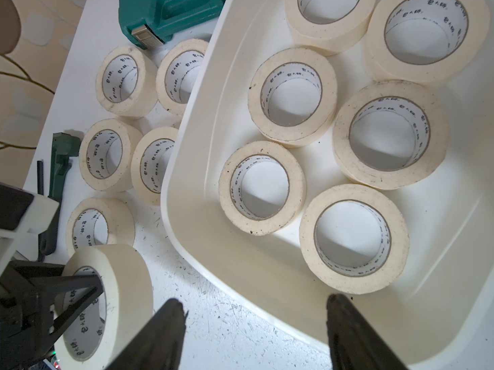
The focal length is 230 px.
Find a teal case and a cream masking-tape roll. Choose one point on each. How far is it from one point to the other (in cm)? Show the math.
Teal case: pixel (166, 8), depth: about 36.8 cm
Cream masking-tape roll: pixel (126, 76), depth: about 42.3 cm
Gap across the image: about 12.5 cm
Depth gap = 42.3 - 36.8 = 5.5 cm
Distance = sqrt(gap across the image^2 + depth gap^2) = sqrt(12.5^2 + 5.5^2) = 13.7 cm
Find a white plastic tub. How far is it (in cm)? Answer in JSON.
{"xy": [445, 274], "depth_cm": 22.7}
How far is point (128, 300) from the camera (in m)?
0.244
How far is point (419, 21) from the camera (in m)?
0.286
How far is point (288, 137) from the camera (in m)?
0.289
